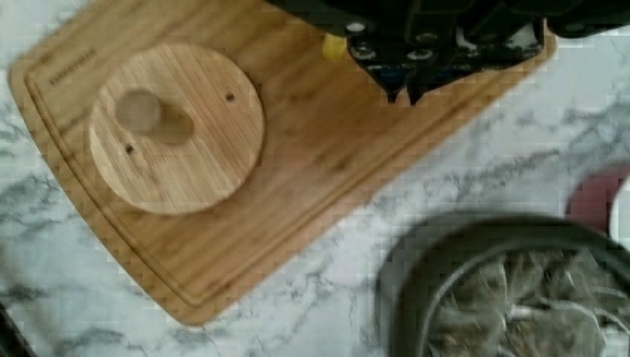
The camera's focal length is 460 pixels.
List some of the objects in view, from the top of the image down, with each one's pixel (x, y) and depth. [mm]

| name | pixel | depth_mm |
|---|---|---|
| yellow object | [333, 46] | 332 |
| round wooden lid | [176, 128] | 336 |
| wooden cutting board | [333, 139] | 390 |
| clear plastic bag | [543, 304] | 244 |

